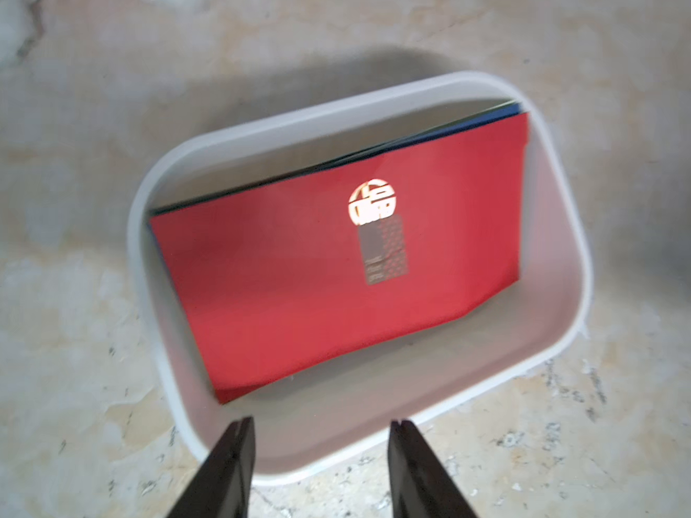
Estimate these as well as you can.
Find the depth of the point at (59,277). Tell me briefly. The point at (59,277) sits 20.7 centimeters from the camera.
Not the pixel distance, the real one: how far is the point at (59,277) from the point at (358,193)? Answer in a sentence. The straight-line distance between the point at (59,277) and the point at (358,193) is 18.8 centimeters.
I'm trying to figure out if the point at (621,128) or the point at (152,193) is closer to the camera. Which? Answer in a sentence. Out of the point at (621,128) and the point at (152,193), closest to the camera is the point at (152,193).
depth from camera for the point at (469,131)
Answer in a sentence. In camera coordinates, the point at (469,131) has a depth of 19.9 centimeters.
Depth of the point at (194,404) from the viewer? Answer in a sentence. Looking through the camera, the point at (194,404) is about 17.0 centimeters away.
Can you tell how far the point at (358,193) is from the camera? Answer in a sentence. The z-distance from the camera to the point at (358,193) is 18.5 centimeters.
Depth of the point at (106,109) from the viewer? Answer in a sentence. The point at (106,109) appears at a camera distance of 21.9 centimeters.
